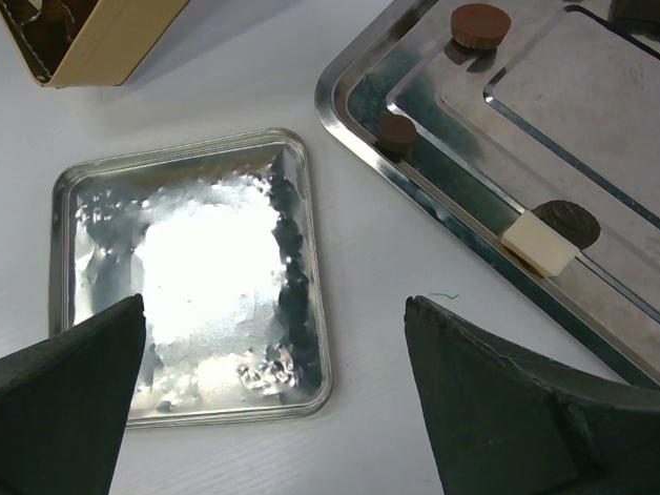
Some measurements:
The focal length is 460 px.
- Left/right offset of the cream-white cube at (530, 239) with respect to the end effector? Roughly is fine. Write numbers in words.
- right: fifteen centimetres
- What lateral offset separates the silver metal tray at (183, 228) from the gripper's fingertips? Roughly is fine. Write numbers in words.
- left: six centimetres
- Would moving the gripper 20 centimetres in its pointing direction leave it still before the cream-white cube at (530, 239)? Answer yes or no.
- no
